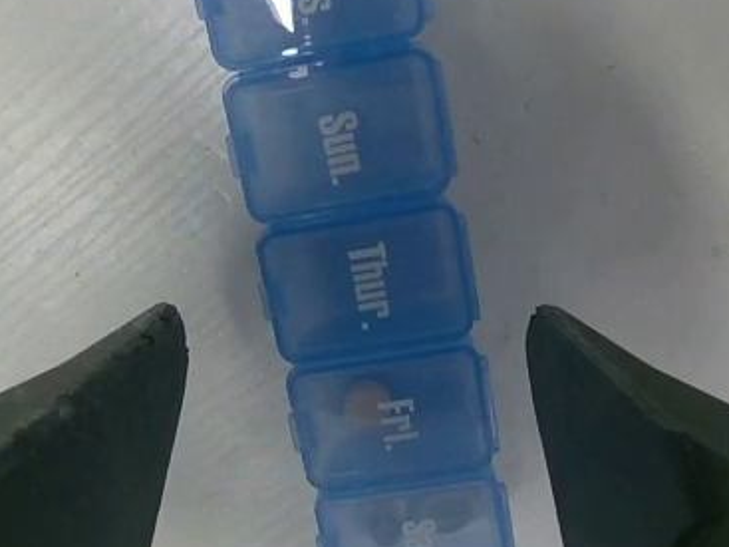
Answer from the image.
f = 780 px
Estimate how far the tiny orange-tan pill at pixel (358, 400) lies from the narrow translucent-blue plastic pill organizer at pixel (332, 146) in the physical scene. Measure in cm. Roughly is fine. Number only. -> 5
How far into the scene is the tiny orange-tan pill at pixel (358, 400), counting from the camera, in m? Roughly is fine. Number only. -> 0.15
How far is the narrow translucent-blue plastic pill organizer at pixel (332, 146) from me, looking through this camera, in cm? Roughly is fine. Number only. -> 14
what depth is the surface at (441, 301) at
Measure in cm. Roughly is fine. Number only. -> 15
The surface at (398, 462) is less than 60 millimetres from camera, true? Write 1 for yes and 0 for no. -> 0
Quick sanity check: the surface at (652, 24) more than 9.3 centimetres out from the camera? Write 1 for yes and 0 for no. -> 1
